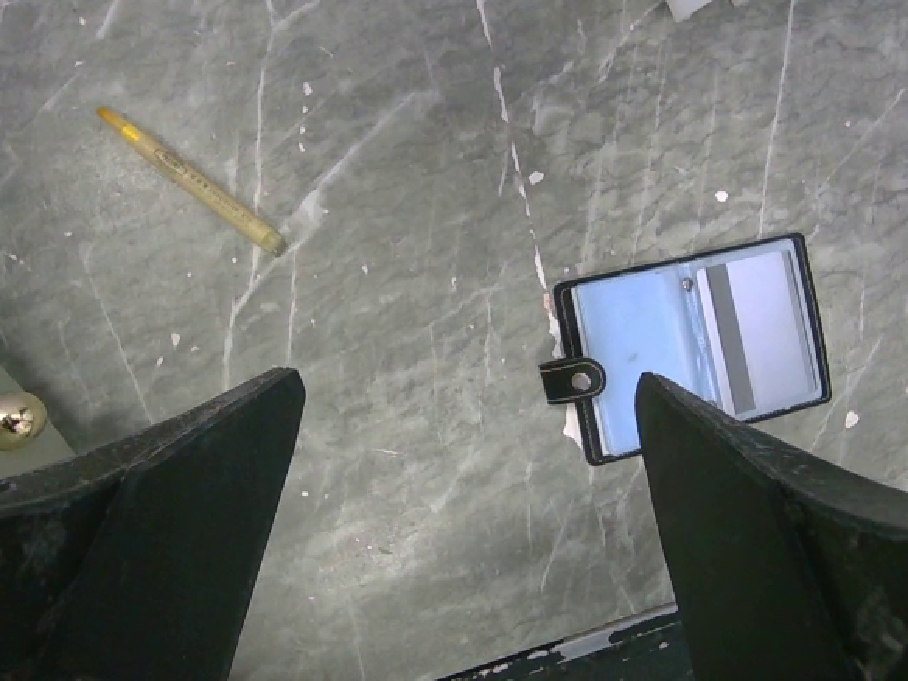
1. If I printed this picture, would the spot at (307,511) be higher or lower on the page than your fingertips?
The spot at (307,511) is lower in the picture.
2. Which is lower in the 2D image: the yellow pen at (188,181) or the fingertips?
In the 2D image, the fingertips appear lower than the yellow pen at (188,181).
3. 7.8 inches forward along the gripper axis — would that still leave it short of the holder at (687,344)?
No.
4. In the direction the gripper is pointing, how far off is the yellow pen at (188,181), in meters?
0.158 meters forward.
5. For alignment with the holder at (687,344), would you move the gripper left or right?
I'm going with right.
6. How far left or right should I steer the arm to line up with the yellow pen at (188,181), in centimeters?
From here, 15.2 centimeters to the left.
